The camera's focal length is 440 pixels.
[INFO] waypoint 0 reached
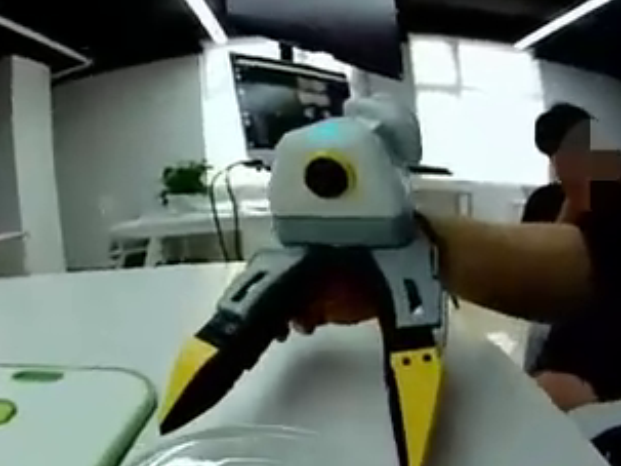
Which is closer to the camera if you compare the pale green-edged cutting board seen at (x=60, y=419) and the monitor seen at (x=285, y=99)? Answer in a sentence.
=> It's the pale green-edged cutting board.
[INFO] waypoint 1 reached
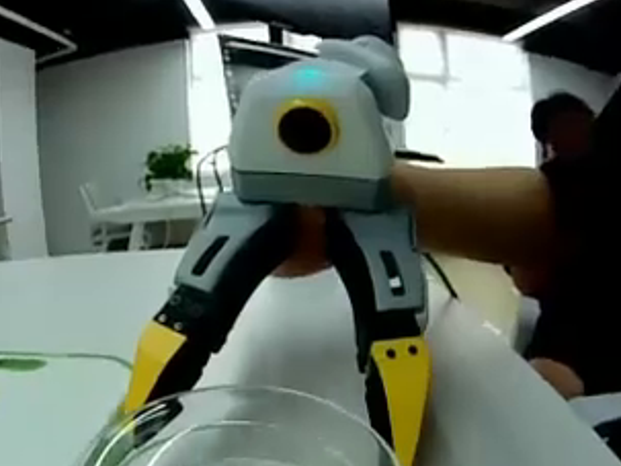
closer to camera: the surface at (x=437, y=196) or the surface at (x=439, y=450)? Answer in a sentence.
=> The surface at (x=439, y=450) sits closer.
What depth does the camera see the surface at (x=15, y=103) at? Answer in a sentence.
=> It's 11.8 feet away.
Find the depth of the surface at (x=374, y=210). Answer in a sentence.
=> I'd say 0.7 feet.
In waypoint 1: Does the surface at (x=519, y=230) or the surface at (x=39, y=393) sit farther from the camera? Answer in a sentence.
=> My answer is the surface at (x=519, y=230).
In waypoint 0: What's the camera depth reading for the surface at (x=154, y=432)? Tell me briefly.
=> Close to 0.7 feet.
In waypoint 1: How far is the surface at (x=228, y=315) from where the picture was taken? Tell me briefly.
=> 0.6 feet or so.
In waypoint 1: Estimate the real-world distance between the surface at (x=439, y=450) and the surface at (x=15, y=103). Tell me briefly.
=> roughly 15.8 feet
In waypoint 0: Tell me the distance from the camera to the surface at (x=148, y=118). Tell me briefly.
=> 15.1 feet or so.
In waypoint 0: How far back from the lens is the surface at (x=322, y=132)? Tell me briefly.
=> Estimated at 0.7 feet.
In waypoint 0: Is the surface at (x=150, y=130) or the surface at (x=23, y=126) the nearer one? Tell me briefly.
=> The surface at (x=23, y=126), it seems.
